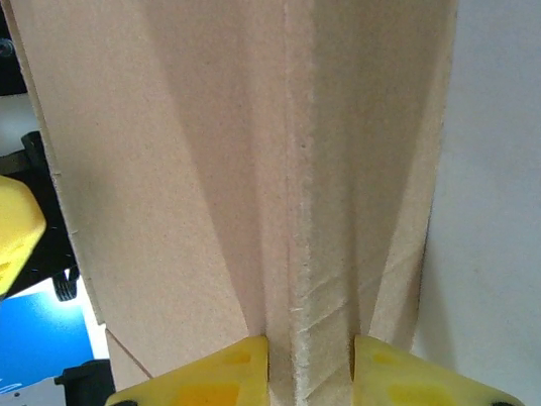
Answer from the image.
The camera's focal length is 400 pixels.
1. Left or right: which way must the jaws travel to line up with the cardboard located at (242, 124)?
Left.
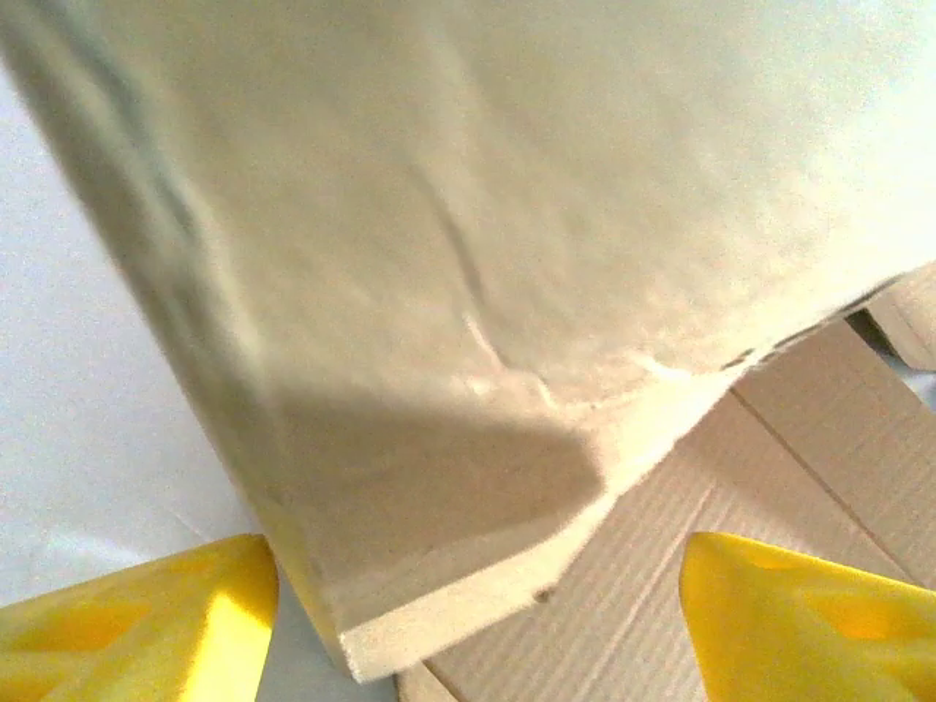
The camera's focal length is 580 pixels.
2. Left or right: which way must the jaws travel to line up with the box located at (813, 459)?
Right.
